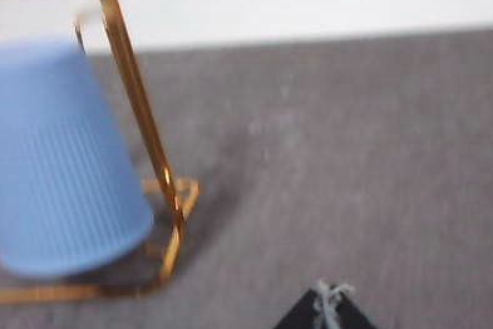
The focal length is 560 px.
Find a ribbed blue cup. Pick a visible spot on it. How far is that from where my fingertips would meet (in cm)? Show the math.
Where the fingertips would meet: pixel (329, 302), depth ≈ 13.4 cm
Ribbed blue cup: pixel (67, 206), depth ≈ 28.0 cm
Ahead = object depth - fingertip depth = 28.0 - 13.4 = 14.6 cm
Right of the fingertips ≈ -12.9 cm
Down from the fingertips ≈ -1.9 cm
Straight-line distance = √(ahead² + right² + down²) = √(14.6² + (-12.9)² + (-1.9)²) = 19.6 cm
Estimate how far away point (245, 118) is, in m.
0.54
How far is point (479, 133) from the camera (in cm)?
46.8
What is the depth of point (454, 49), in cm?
65.2
